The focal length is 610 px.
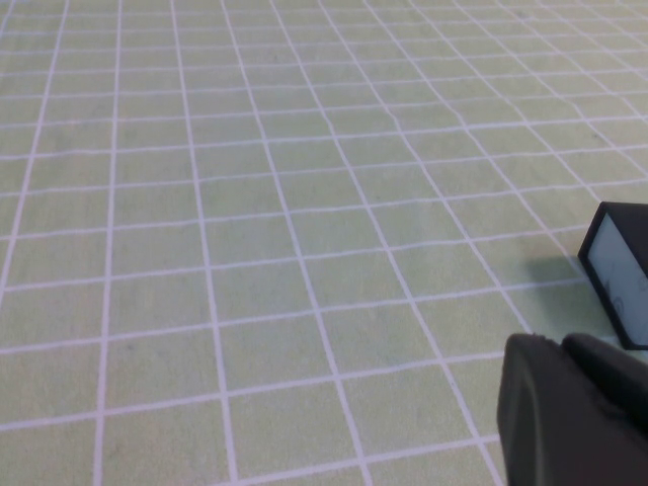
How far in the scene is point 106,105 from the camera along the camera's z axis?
16.63 inches

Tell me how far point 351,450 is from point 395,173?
19.3cm

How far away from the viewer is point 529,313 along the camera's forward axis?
0.953 feet

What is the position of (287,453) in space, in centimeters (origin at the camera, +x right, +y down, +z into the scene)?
(-1.2, 7.5, 22.9)

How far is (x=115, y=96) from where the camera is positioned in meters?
0.433

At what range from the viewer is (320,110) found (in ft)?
1.417

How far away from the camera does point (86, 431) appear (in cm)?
23.1

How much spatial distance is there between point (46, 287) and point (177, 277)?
0.196ft

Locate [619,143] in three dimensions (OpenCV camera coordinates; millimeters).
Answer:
(202, -73, 416)

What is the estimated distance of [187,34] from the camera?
52.1 cm

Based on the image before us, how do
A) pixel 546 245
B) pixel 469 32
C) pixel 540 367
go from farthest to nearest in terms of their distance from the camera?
pixel 469 32 > pixel 546 245 > pixel 540 367

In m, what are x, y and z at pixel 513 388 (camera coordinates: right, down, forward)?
(0.031, 0.022, 0.098)

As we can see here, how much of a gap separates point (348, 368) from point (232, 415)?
0.173 feet

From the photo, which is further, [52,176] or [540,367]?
[52,176]

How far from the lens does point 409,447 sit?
0.766ft

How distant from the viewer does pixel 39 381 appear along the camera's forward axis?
9.77 inches

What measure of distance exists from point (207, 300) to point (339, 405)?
8.3 cm

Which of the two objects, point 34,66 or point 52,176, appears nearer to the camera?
point 52,176

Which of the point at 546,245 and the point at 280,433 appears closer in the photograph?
the point at 280,433

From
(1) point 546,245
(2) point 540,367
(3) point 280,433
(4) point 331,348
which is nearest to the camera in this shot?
(2) point 540,367

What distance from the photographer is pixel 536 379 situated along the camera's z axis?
9.1cm

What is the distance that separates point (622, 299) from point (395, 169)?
15.3 cm

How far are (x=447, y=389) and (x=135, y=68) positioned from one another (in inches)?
13.72
